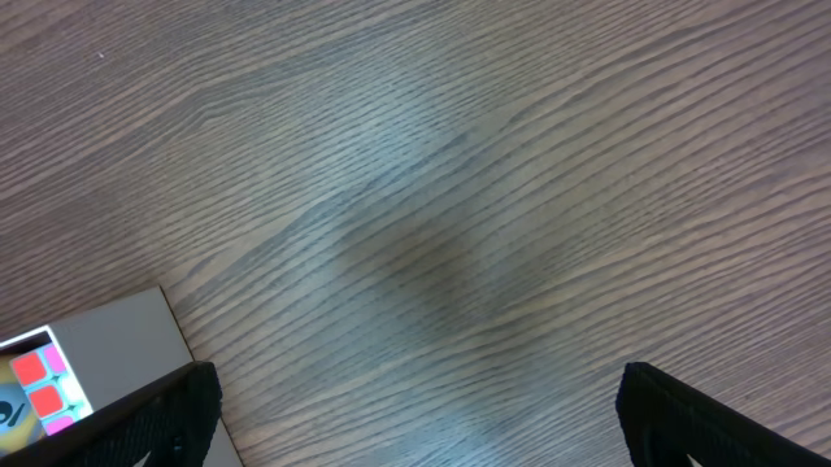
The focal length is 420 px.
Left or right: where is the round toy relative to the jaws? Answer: Left
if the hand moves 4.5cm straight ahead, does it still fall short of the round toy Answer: Yep
